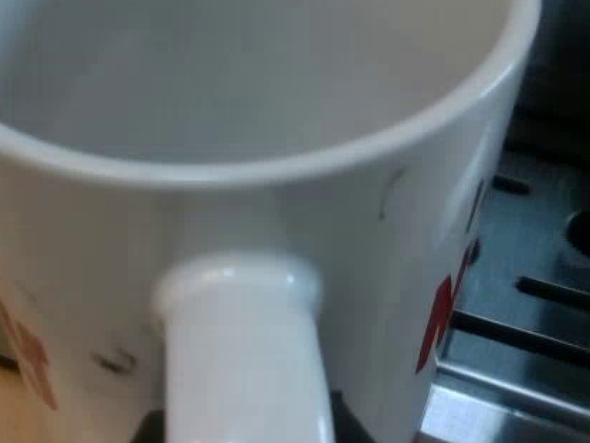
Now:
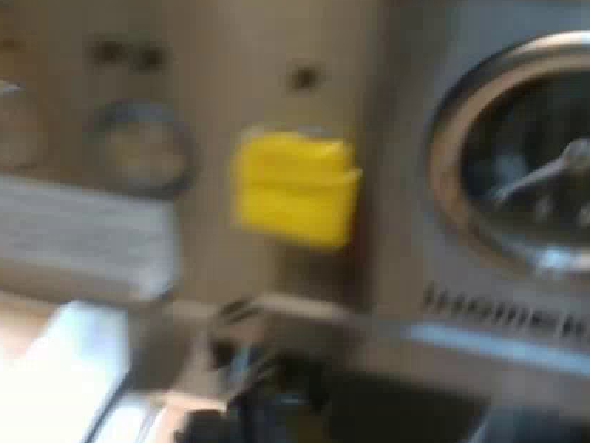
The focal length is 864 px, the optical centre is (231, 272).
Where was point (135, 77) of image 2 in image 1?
out of view
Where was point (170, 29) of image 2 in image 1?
out of view
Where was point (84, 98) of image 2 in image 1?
out of view
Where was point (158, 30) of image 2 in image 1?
out of view
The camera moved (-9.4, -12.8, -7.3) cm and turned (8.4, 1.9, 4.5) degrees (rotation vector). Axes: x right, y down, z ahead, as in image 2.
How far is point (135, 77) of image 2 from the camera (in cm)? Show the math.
Same point in image 1: out of view, so can't triangulate
Depth by eye ≈ 14.8 cm
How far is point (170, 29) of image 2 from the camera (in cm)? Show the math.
Same point in image 1: out of view, so can't triangulate
Depth by eye ≈ 13.8 cm
